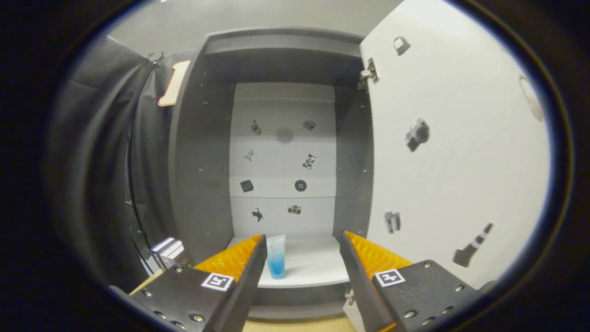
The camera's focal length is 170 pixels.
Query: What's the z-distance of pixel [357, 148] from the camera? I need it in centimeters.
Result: 39.6
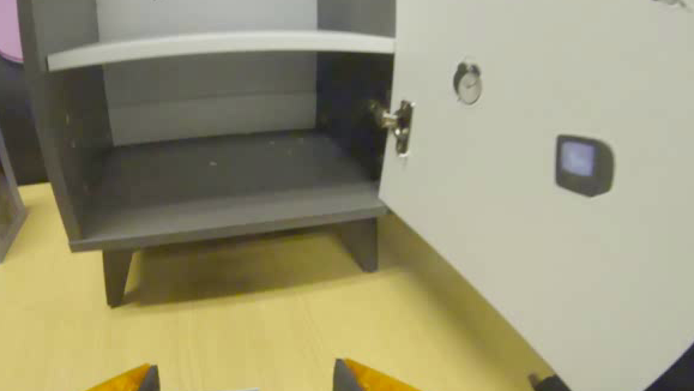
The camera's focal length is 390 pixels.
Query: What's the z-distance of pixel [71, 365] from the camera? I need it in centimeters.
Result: 30.2
